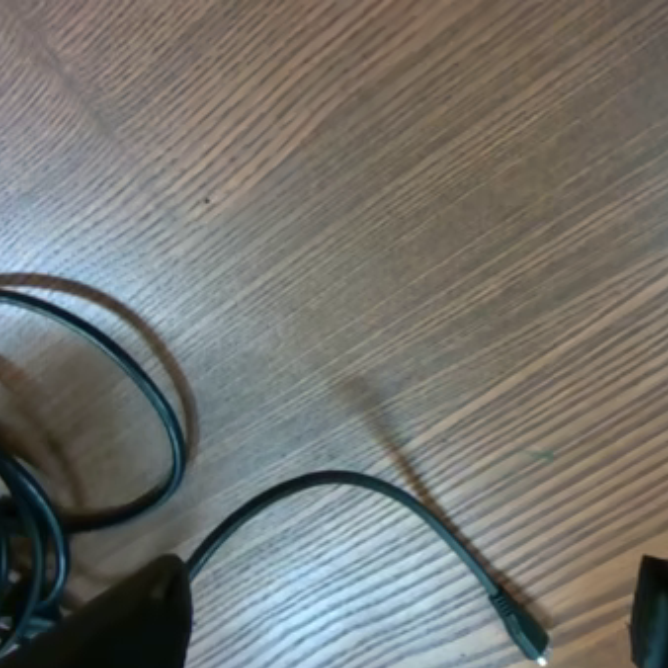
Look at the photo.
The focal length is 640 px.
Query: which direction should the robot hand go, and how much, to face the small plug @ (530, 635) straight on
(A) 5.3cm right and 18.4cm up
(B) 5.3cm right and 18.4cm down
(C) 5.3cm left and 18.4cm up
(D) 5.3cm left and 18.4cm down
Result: B
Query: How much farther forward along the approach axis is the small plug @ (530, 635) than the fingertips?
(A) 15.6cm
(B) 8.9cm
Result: A
